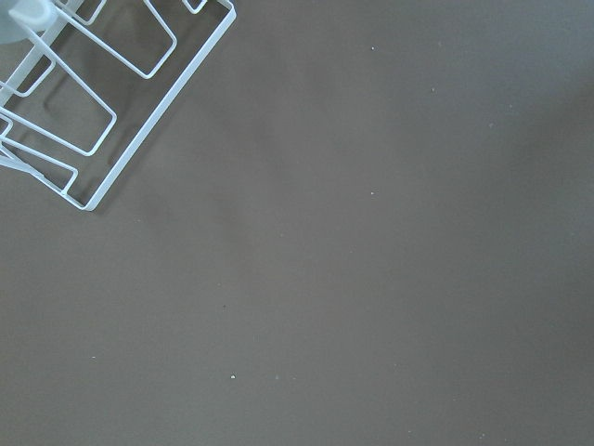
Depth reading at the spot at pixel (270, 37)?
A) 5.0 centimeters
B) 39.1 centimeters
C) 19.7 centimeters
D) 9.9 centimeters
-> B) 39.1 centimeters
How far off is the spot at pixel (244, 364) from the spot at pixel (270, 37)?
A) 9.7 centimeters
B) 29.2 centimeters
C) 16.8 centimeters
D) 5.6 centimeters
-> B) 29.2 centimeters
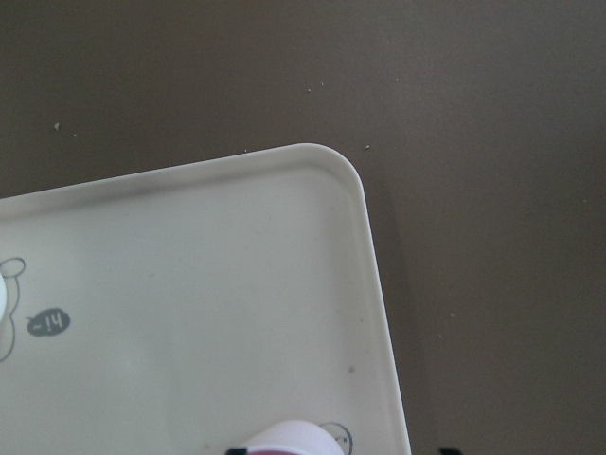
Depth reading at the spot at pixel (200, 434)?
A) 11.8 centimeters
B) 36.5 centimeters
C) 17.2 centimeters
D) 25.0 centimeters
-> D) 25.0 centimeters
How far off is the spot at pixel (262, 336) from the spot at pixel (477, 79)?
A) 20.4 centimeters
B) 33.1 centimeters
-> A) 20.4 centimeters
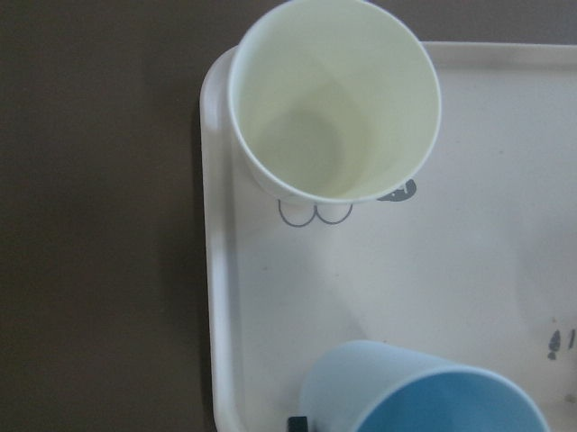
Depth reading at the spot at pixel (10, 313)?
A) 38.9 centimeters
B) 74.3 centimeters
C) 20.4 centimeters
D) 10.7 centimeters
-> C) 20.4 centimeters
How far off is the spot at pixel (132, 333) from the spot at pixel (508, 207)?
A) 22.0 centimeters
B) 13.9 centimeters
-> A) 22.0 centimeters
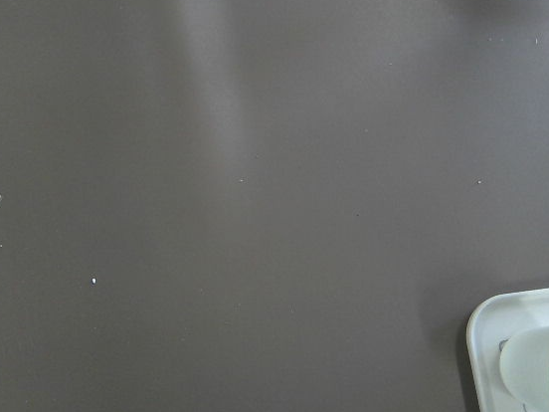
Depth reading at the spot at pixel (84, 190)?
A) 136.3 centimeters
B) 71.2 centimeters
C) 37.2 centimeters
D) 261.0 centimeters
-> C) 37.2 centimeters
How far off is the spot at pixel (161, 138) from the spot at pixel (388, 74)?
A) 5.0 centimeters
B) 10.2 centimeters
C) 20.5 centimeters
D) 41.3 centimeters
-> C) 20.5 centimeters
